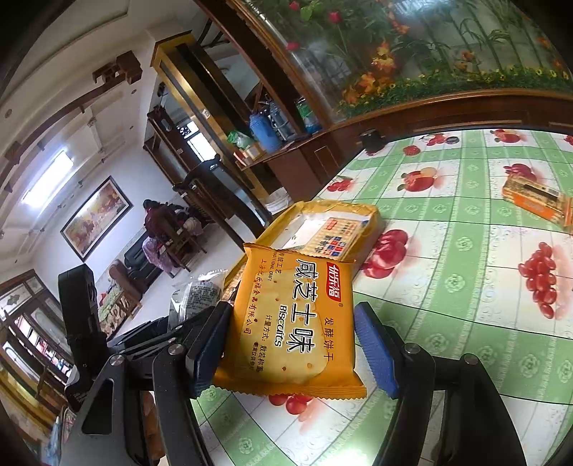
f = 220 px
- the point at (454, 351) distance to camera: 5.3 in
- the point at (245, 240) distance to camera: 104.2 in
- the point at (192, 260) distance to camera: 126.4 in
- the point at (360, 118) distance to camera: 43.6 in
